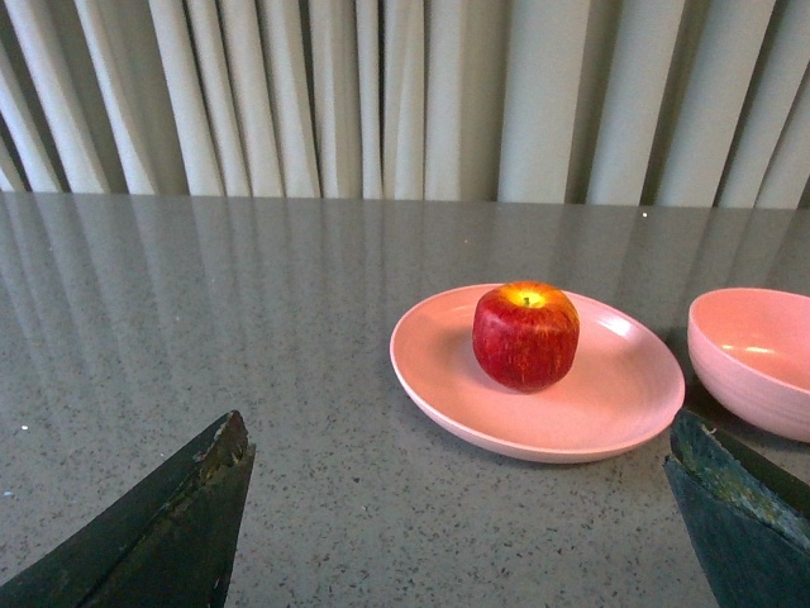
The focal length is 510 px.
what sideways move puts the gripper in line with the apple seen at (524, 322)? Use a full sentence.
The side offset from the fingertips to the apple seen at (524, 322) works out to 2.5 inches right.

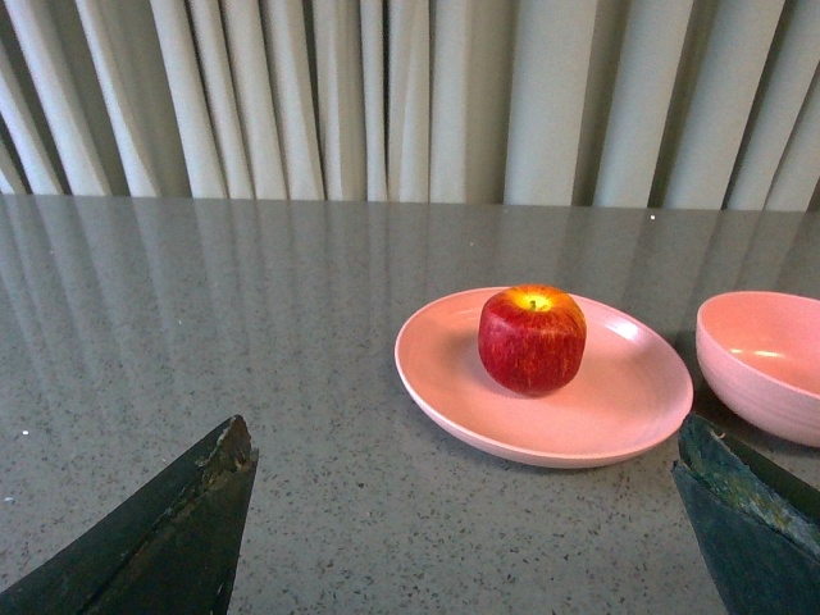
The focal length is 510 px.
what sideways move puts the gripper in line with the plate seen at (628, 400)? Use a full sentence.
The side offset from the fingertips to the plate seen at (628, 400) works out to 5.3 inches right.

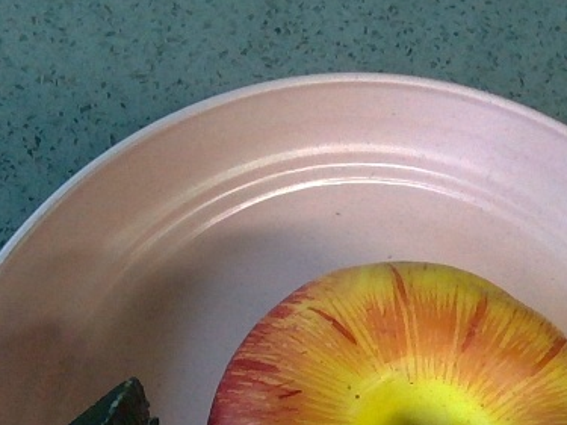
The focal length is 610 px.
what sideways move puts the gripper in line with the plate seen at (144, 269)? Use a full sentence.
The side offset from the fingertips to the plate seen at (144, 269) works out to 2.2 inches left.

